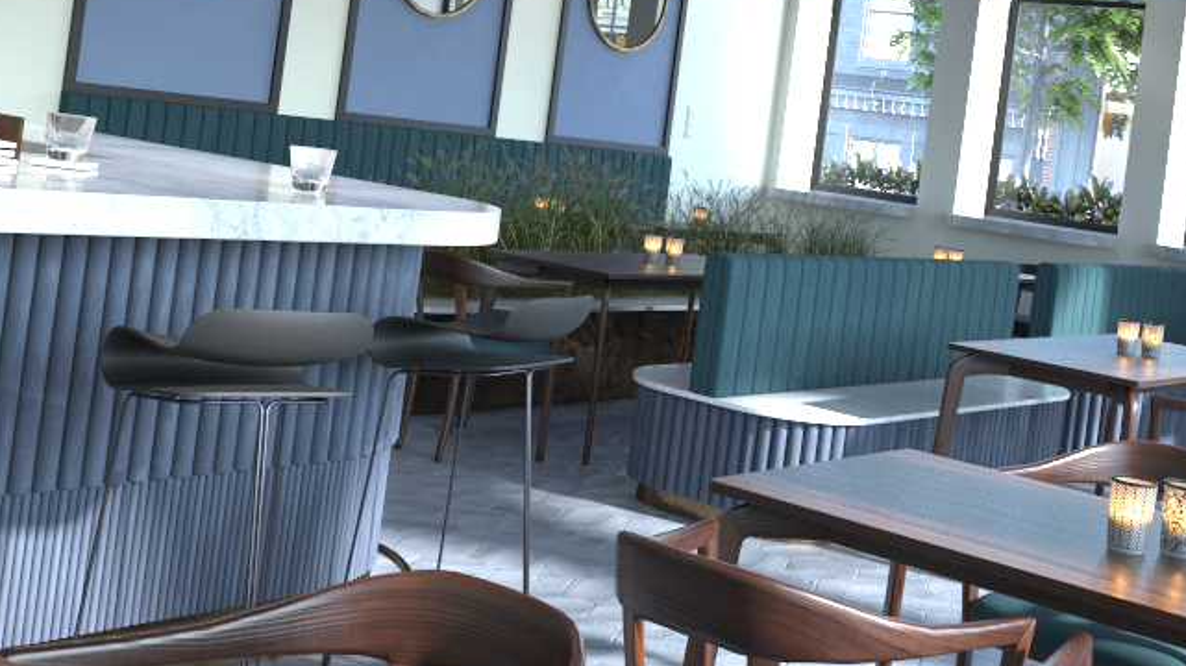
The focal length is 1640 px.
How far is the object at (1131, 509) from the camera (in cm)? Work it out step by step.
Edge pixels: (1136, 477), (1122, 552)
Real size ≈ 12.9 cm
Size in the image = √((1136 − 1122)² + (552 − 477)²) = 76 px
Depth = focal length × real size / size in the image = 1640 × 12.9 / 76 = 278.4 cm
